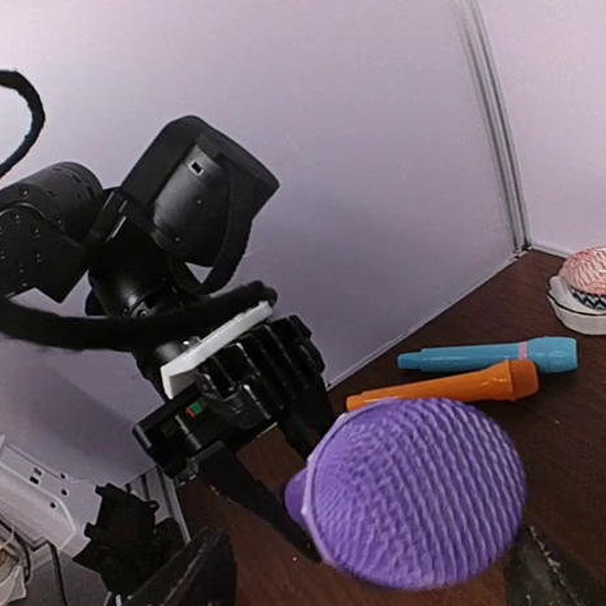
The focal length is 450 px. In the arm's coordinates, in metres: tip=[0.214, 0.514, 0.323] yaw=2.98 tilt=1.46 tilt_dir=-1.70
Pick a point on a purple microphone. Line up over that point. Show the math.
Purple microphone: at (406, 499)
Where the gripper would land: (369, 552)
Error right in the image ≈ 0.013 m
Error up in the image ≈ 0.000 m
Image right, in the arm's axes = (cos(yaw), sin(yaw)) = (cos(2.98), sin(2.98)) = (-0.987, 0.161)
Image up, in the arm's axes = (-sin(yaw), cos(yaw)) = (-0.161, -0.987)
Move = error right × image right + error up × image up = 0.013 × (-0.987, 0.161) + 0.000 × (-0.161, -0.987) = (-0.013, 0.002) m
New position = tip + move = (0.214, 0.514) + (-0.013, 0.002) = (0.201, 0.516) m
Length of the move = √((-0.013)² + 0.002²) = 0.013 m
Already lined up (within 0.02 m)? 0.013 < 0.02, so yes
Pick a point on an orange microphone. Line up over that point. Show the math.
Orange microphone: at (509, 381)
Where the gripper would land: (369, 552)
Error right in the image ≈ 0.085 m
Error up in the image ≈ 0.320 m
Image right, in the arm's axes = (cos(yaw), sin(yaw)) = (cos(2.98), sin(2.98)) = (-0.987, 0.161)
Image up, in the arm's axes = (-sin(yaw), cos(yaw)) = (-0.161, -0.987)
Move = error right × image right + error up × image up = 0.085 × (-0.987, 0.161) + 0.320 × (-0.161, -0.987) = (-0.135, -0.302) m
New position = tip + move = (0.214, 0.514) + (-0.135, -0.302) = (0.079, 0.212) m
Length of the move = √((-0.135)² + (-0.302)²) = 0.331 m
Already lined up (within 0.02 m)? 0.331 ≥ 0.02, so no
